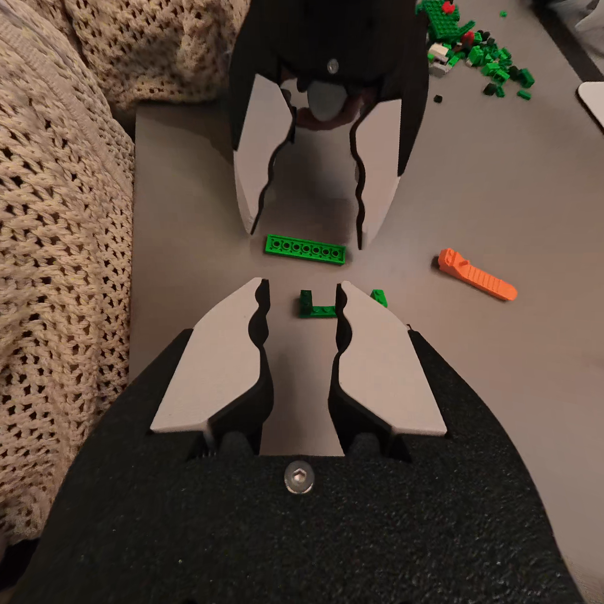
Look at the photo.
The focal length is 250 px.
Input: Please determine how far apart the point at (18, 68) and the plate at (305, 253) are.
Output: Around 7.1 inches
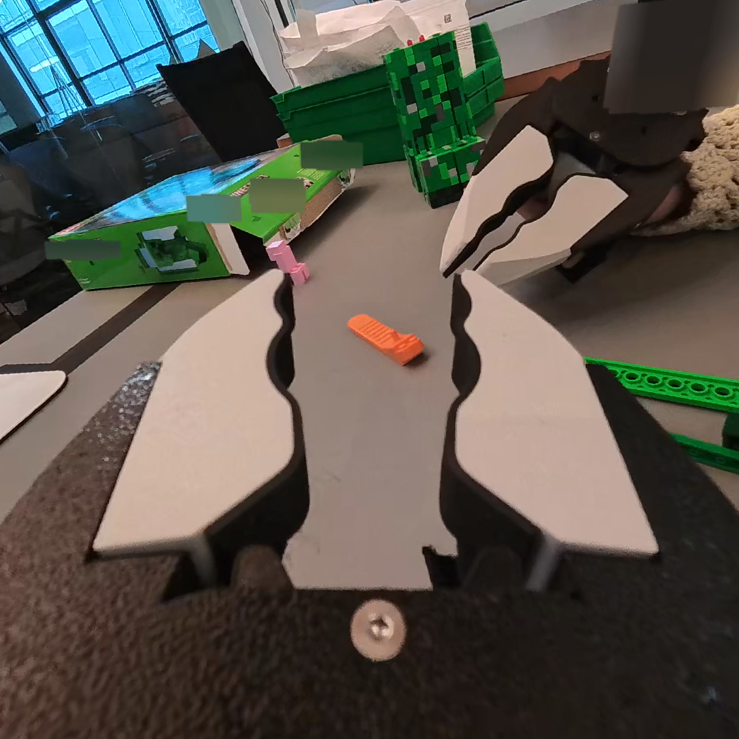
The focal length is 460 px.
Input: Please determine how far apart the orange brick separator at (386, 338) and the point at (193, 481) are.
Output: Around 8.6 inches
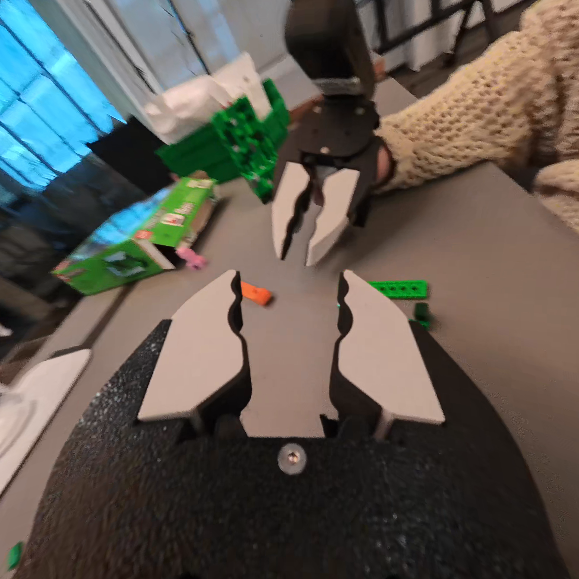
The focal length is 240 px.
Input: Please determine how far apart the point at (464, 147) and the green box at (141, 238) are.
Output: Around 17.5 inches
